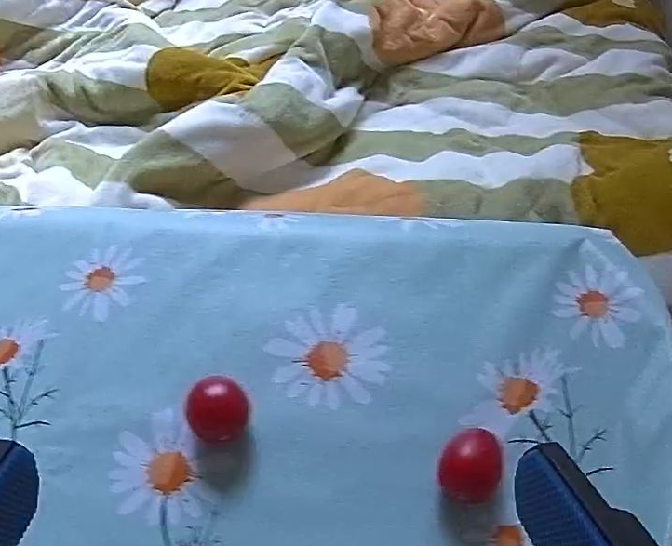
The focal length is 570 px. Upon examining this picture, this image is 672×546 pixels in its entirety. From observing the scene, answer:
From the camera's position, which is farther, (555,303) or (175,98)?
(175,98)

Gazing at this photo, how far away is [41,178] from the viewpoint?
2.003 ft

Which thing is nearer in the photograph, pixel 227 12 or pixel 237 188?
pixel 237 188

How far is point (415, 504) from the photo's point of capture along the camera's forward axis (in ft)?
0.801

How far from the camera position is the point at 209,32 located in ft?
2.753

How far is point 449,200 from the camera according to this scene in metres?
0.538

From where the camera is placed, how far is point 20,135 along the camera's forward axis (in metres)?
0.694

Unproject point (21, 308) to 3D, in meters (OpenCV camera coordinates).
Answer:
(-0.193, 0.021, 0.316)

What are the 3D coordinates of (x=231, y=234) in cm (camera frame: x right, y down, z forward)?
(-6.3, -2.3, 34.2)

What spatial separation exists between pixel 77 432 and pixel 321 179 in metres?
0.418

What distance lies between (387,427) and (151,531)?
12.3 cm

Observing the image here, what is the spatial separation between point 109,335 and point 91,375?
2.6cm

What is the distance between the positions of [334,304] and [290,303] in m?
0.024

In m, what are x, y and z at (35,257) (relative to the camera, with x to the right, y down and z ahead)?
(-0.196, -0.011, 0.339)

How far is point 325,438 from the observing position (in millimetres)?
265

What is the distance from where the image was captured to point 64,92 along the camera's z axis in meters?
0.706

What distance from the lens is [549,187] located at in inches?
20.60

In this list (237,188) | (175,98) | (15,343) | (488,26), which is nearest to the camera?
(15,343)

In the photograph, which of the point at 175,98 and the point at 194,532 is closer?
the point at 194,532

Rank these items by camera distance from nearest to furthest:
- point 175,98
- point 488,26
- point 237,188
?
point 237,188 < point 175,98 < point 488,26

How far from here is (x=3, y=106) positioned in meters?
0.693

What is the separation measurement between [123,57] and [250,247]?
540mm

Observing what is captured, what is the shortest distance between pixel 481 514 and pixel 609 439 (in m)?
0.077
